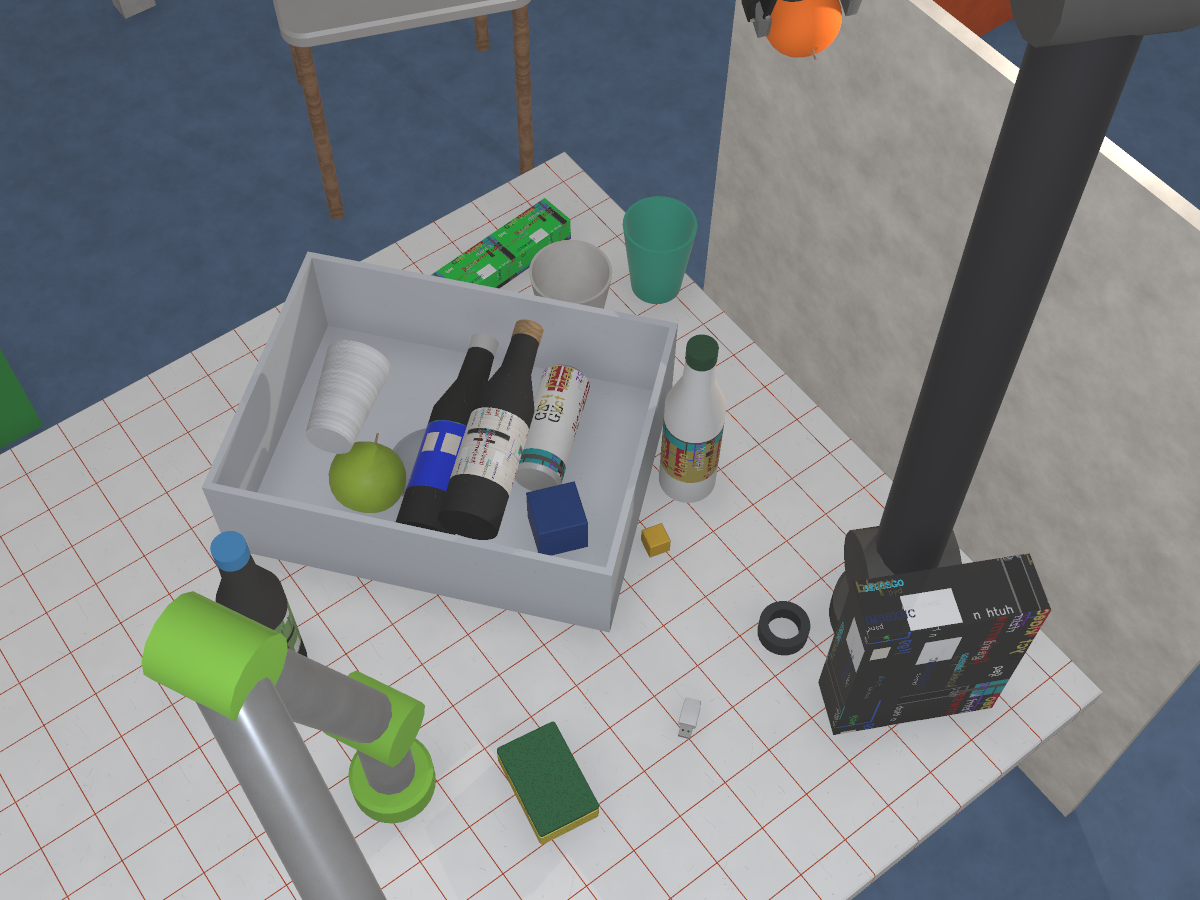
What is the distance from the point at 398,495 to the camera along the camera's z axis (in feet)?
4.788

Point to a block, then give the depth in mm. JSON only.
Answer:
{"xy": [655, 540], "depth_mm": 1476}

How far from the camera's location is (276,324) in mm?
1495

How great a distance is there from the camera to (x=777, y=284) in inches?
82.38

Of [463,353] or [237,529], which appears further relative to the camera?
[463,353]

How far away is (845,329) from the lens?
2.002 m

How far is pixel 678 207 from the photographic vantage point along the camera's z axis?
1.616 metres

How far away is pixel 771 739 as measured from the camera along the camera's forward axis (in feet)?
4.550

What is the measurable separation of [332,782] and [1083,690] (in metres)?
0.723

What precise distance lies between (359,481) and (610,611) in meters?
0.276

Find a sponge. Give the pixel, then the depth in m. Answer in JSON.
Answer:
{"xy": [548, 782], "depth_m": 1.332}

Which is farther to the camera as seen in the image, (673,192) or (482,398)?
(673,192)

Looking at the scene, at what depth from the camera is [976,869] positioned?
2162 mm

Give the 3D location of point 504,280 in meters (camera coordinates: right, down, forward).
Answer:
(-0.109, -0.194, 1.672)

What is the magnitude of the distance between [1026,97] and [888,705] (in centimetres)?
64.8

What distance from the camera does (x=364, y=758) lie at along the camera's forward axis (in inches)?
49.27

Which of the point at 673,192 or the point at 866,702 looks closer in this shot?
the point at 866,702

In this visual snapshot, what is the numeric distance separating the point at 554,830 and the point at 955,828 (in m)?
1.077

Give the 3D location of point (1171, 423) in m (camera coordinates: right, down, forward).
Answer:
(0.607, -0.028, 1.554)
